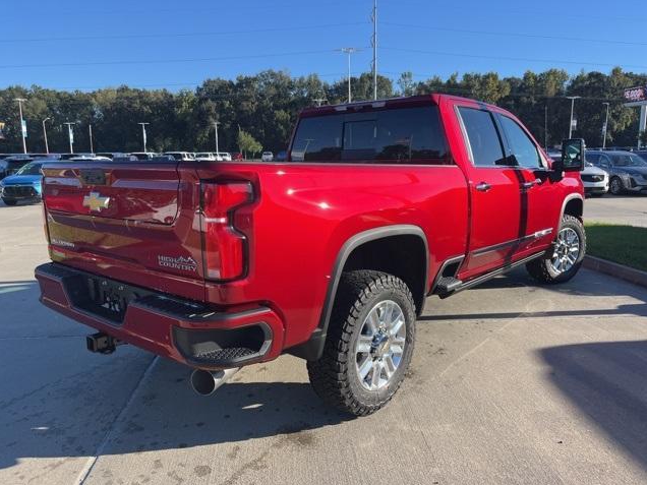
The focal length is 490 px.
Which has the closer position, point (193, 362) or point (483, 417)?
point (193, 362)

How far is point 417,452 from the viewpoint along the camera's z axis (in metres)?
2.75

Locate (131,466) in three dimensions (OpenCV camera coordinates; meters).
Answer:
(-1.04, 1.21, 2.68)

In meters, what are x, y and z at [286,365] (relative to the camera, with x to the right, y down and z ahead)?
(-0.30, 0.98, 3.93)

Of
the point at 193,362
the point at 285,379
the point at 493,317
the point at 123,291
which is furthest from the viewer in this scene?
the point at 493,317

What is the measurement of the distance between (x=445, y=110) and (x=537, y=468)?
8.53 feet

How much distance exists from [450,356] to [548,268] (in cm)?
263

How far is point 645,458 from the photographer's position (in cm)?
266

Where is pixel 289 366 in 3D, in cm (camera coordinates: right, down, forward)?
(-27, 98, 392)

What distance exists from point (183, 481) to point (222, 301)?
102 cm

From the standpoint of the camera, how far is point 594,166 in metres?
19.0

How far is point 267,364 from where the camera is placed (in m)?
3.93

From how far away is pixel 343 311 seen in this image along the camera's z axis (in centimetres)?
287

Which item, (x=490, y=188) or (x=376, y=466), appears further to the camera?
(x=490, y=188)

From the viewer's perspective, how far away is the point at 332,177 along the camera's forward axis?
105 inches

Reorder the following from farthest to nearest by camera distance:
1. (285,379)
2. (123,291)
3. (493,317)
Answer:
(493,317)
(285,379)
(123,291)

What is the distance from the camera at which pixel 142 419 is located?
3.16 meters

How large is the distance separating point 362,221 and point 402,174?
0.55m

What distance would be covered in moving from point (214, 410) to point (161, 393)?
0.48 m

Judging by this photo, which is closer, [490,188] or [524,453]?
[524,453]

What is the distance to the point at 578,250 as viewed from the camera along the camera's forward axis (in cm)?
611

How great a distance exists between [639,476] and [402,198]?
194cm

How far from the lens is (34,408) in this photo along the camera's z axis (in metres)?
3.29
